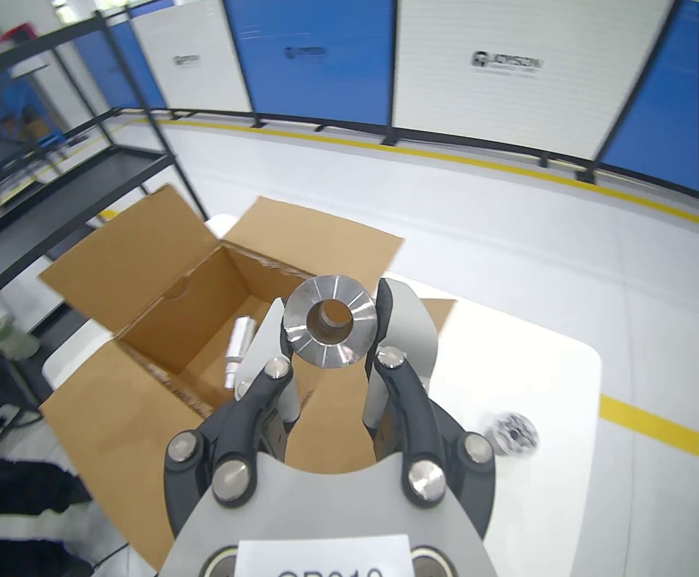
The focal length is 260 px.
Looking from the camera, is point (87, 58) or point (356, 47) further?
point (87, 58)

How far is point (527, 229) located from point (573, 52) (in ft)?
3.62

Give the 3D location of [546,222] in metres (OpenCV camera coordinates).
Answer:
(1.195, -0.375, 1.543)

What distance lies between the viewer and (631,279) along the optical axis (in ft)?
4.09

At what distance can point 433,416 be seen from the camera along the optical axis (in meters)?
0.07

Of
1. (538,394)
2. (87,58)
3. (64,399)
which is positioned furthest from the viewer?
(87,58)

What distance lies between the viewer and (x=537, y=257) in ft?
4.53

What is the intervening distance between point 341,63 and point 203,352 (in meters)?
2.48

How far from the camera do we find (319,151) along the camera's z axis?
7.333 feet

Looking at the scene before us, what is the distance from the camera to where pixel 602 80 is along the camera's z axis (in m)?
1.41

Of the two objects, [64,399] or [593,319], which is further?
[593,319]

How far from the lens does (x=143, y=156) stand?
2.413 ft

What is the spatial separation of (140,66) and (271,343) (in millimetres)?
4411

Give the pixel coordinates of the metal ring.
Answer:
(353, 312)

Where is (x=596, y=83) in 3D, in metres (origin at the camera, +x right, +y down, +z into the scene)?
(1.507, -1.233, 1.435)

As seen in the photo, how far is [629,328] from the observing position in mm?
1089

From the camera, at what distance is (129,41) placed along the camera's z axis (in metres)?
2.57

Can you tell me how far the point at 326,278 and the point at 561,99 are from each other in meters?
2.36
